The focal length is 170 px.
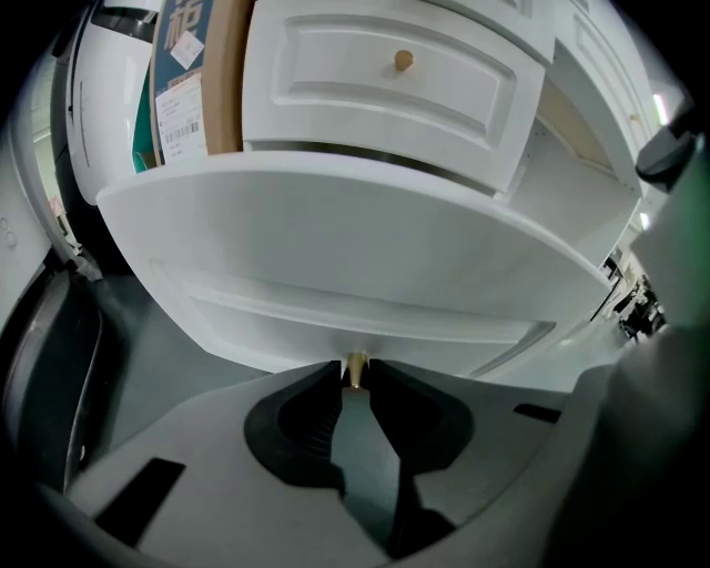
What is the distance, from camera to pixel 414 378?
0.070 metres

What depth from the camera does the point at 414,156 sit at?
0.591 ft

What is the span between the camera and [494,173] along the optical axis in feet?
0.563

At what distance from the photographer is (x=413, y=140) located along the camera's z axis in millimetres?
166

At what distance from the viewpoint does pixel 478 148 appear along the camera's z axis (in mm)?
155

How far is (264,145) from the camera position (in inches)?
7.30

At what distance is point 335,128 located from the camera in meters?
0.164

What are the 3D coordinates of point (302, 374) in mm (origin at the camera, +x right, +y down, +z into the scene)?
(-26, 46, 76)

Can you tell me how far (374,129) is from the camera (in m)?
0.162

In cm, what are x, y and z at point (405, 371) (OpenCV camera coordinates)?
(2.6, 4.6, 7.9)

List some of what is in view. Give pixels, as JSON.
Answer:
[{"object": "small brass knob", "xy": [356, 369]}, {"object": "cardboard sheet", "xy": [221, 79]}]
